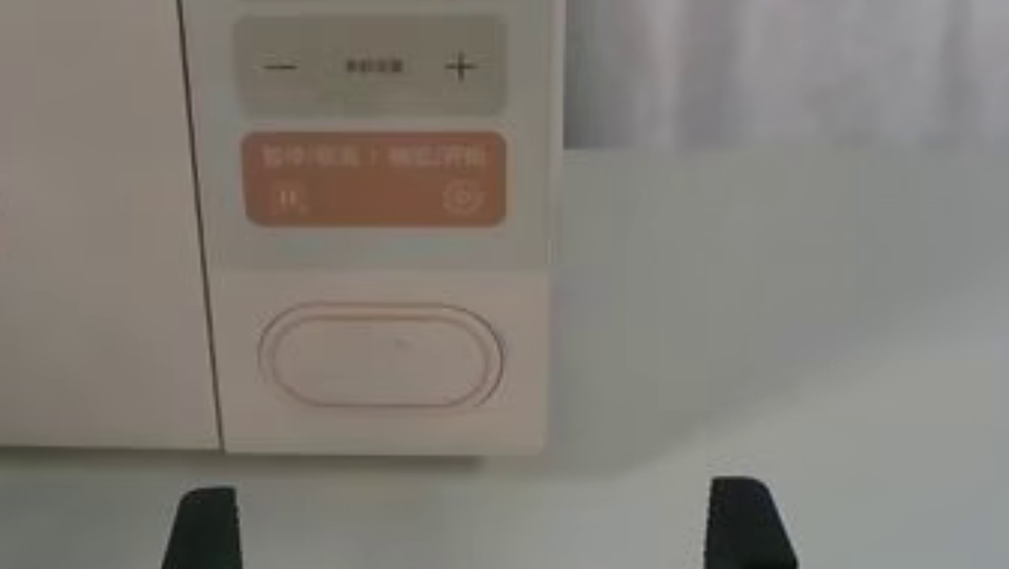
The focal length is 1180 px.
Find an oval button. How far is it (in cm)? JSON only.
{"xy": [378, 354], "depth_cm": 28.0}
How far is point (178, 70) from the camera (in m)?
0.258
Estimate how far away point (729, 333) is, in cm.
36.7
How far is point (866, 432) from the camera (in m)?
0.320
